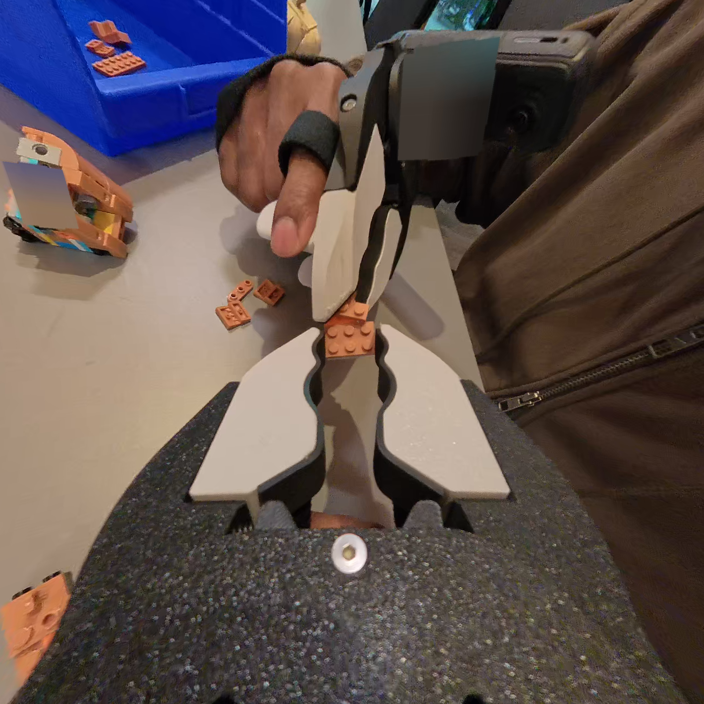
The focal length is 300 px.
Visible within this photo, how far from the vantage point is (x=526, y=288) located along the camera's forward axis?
25.7cm

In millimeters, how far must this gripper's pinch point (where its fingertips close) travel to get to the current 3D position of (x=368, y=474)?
93

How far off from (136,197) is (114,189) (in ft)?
0.13

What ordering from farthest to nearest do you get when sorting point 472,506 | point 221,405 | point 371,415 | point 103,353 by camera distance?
point 371,415, point 103,353, point 221,405, point 472,506

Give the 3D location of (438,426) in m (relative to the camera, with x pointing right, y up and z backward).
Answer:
(0.023, -0.020, -0.078)

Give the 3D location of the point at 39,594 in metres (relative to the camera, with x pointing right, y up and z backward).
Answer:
(-0.111, -0.086, -0.105)

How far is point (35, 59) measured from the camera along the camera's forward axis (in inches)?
7.07

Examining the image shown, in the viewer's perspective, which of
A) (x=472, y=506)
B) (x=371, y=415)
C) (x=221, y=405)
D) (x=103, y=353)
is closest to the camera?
(x=472, y=506)

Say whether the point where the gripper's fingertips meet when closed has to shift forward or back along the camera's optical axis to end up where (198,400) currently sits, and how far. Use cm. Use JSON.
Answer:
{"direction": "forward", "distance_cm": 2.1}

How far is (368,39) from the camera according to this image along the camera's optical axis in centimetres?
90.7

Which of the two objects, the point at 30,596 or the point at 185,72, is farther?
the point at 185,72

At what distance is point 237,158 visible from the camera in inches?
6.90

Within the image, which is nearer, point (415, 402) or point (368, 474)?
point (415, 402)

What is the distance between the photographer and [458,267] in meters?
0.36

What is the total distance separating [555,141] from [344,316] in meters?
0.14

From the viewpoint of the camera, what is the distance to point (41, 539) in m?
0.12

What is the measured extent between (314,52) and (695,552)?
0.54m

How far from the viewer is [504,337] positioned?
0.866 feet

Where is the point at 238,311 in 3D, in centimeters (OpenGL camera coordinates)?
(-7.6, 2.7, -19.7)

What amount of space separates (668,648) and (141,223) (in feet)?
1.27

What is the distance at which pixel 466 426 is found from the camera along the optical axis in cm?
7.8

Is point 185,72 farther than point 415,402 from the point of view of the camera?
Yes

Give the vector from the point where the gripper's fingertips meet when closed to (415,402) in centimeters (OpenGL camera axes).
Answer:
(1.9, -2.4, 5.8)

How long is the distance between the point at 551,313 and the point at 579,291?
0.02 metres

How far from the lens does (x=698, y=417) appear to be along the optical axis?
153 mm

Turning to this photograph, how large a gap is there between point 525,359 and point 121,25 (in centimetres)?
51.7

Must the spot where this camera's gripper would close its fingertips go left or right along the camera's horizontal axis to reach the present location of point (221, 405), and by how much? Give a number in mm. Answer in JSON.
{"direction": "left", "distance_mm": 37}
